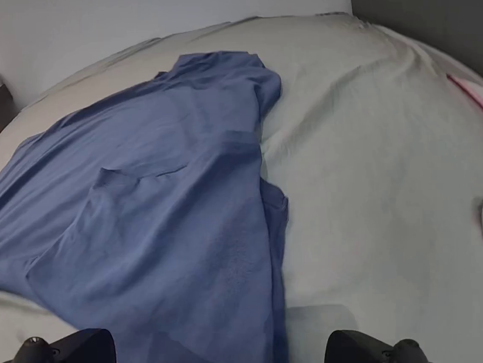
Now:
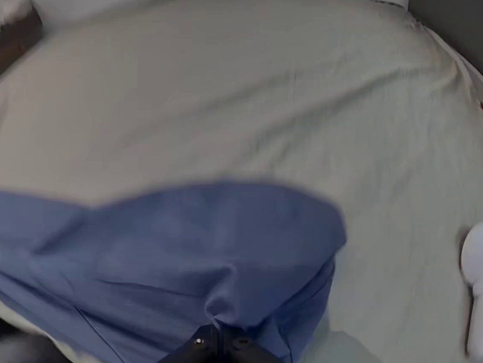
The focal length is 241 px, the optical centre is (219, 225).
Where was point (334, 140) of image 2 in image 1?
[313, 151]
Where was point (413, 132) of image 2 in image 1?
[392, 120]
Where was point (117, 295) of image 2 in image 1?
out of view
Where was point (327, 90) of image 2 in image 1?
[293, 104]
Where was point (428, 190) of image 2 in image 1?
[428, 173]
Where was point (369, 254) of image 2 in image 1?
[387, 263]
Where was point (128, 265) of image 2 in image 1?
hidden
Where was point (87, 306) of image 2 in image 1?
out of view
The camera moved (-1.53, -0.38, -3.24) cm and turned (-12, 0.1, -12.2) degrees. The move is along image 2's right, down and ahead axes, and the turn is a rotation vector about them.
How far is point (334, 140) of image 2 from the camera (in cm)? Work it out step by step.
Same point in image 1: (313, 151)
Lens distortion: too large to triangulate
Estimated depth ≈ 24.1 cm
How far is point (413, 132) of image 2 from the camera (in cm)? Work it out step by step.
Same point in image 1: (392, 120)
Lens distortion: too large to triangulate
Estimated depth ≈ 23.7 cm
